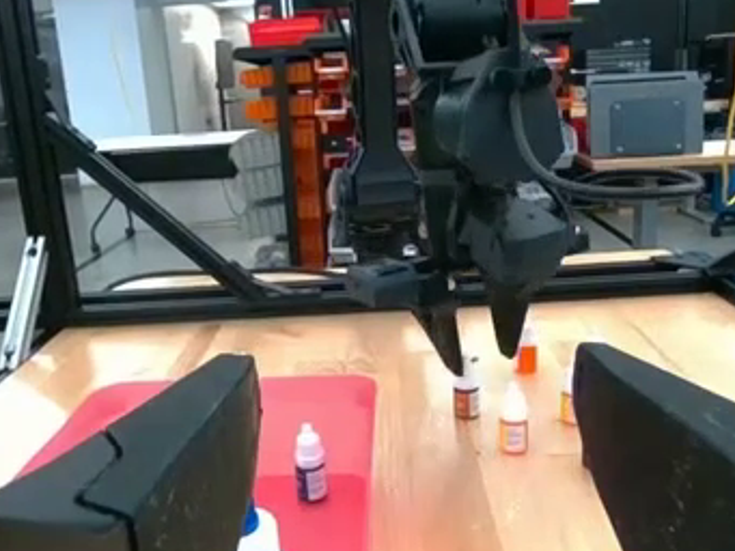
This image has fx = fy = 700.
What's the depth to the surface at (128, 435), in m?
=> 0.072 metres
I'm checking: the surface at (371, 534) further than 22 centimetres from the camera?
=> yep
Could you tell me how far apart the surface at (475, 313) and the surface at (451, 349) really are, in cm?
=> 24.1 centimetres
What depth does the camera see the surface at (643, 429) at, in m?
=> 0.086 metres
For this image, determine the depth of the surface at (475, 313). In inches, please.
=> 29.5 inches
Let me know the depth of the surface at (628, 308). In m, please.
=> 0.744 metres
